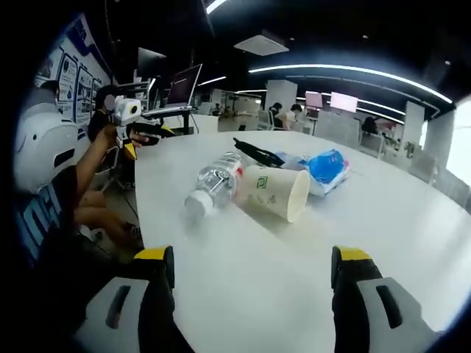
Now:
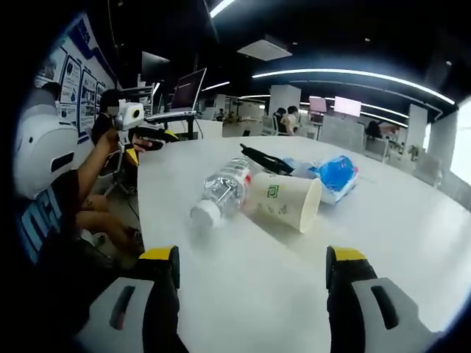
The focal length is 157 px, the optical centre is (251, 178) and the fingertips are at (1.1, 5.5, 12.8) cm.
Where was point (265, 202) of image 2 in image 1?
[255, 193]
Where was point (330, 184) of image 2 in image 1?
[320, 177]
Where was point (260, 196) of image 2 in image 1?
[251, 187]
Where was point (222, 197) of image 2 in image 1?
[214, 187]
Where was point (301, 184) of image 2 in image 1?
[289, 176]
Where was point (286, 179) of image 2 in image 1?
[275, 170]
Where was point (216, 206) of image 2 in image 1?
[209, 196]
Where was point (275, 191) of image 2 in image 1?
[264, 182]
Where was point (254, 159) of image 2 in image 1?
[246, 153]
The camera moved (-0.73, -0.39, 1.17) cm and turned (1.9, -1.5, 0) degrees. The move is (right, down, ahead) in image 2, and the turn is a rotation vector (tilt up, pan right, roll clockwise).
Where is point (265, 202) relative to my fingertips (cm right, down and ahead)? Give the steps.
Same point in image 1: (255, 193)
Lens distortion: small
With the camera's turn undone = (255, 193) rotated by (-1.9, 1.5, 0) degrees = (259, 198)
Shift in x = 259 - 265 = -6 px, too small to triangulate
Depth by eye ≈ 20.1 cm
Right of the camera = (x - centre x) × depth / focal length = (265 - 251) × 20.1 / 157 = 1.8 cm
Down from the camera = (y - centre y) × depth / focal length = (202 - 178) × 20.1 / 157 = 3.1 cm
Offset = (right, down, depth) - fingertips = (1.8, 3.1, 20.1) - (1.1, 5.5, 12.8) = (0.7, -2.4, 7.3) cm
Would closing now pinch that exact spot? no
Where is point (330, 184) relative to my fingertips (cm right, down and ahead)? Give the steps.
Same point in image 1: (320, 177)
Lens distortion: small
With the camera's turn undone = (320, 177) rotated by (-1.9, 1.5, 0) degrees = (325, 182)
Shift in x = 325 - 330 = -5 px, too small to triangulate
Depth by eye ≈ 24.8 cm
Right of the camera ≈ 13.8 cm
Down from the camera ≈ 1.0 cm
Offset = (right, down, depth) - fingertips = (13.8, 1.0, 24.8) - (1.1, 5.5, 12.8) = (12.7, -4.5, 12.0) cm
Would closing now pinch that exact spot? no
